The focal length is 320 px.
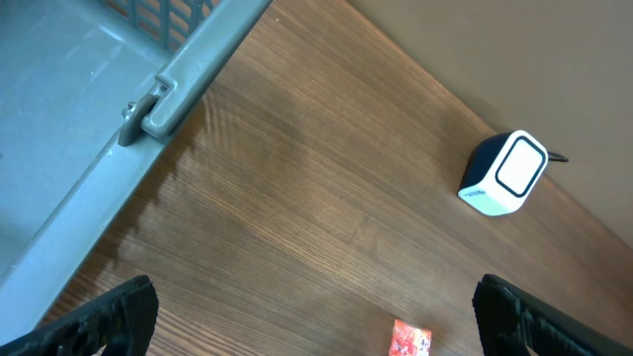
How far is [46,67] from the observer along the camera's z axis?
0.332 m

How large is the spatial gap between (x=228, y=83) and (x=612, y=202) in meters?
0.738

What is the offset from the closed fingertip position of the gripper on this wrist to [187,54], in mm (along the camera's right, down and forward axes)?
(-81, -112, 105)

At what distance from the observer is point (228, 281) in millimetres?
383

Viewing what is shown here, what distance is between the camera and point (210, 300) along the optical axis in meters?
0.372

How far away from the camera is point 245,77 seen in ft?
1.400

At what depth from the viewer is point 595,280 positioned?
25.45 inches

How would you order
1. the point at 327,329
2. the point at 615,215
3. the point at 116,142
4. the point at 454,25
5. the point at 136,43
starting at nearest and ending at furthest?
the point at 116,142
the point at 136,43
the point at 327,329
the point at 454,25
the point at 615,215

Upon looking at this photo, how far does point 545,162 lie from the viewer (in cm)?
50.2

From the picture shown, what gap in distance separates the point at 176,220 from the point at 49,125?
0.159 meters

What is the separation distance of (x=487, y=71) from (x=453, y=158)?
146 millimetres

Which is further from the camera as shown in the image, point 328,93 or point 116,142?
point 328,93

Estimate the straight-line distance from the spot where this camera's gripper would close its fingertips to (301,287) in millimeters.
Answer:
338

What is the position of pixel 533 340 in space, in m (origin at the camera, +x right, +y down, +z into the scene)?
(0.047, 0.036, 0.070)

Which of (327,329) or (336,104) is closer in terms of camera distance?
(327,329)

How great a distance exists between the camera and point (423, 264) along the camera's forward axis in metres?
0.492

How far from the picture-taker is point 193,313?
14.32 inches

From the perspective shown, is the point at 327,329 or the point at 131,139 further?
the point at 327,329

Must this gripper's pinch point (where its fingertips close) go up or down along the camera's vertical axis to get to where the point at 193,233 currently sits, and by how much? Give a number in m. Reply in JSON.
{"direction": "down", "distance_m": 0.031}

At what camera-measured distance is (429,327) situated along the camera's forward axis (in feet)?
1.577

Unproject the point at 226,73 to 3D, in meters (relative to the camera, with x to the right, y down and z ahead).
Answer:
(-0.119, -0.138, 0.418)

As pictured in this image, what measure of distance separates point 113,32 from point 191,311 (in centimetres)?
32.7

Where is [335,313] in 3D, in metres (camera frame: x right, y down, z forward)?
(0.024, 0.180, 0.428)

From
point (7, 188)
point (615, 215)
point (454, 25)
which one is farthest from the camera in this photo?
point (615, 215)

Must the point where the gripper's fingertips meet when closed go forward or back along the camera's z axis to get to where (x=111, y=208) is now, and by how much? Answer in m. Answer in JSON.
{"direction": "forward", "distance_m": 0.112}

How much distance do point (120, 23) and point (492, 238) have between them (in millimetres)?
625

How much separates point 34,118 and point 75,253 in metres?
0.214
